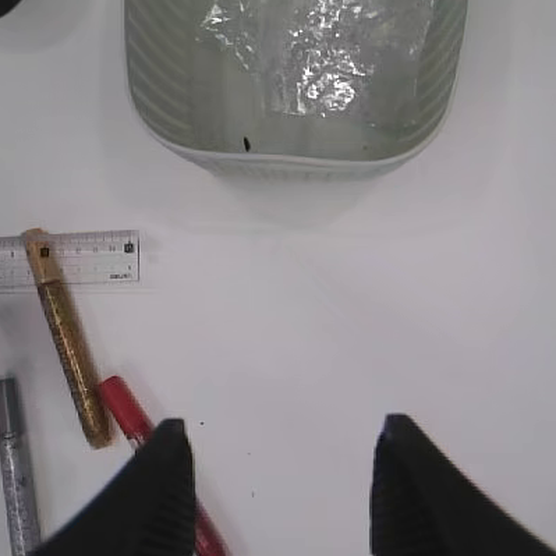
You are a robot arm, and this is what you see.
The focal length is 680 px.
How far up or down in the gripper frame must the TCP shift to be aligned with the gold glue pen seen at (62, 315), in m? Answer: down 0.098
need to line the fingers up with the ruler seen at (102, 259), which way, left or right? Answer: left
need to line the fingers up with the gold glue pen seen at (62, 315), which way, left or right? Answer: left
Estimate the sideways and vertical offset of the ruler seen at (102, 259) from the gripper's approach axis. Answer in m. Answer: left 0.098, then down 0.074
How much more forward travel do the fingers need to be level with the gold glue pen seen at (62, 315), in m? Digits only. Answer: 0.249
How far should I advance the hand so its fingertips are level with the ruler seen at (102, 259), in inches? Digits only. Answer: 10.8
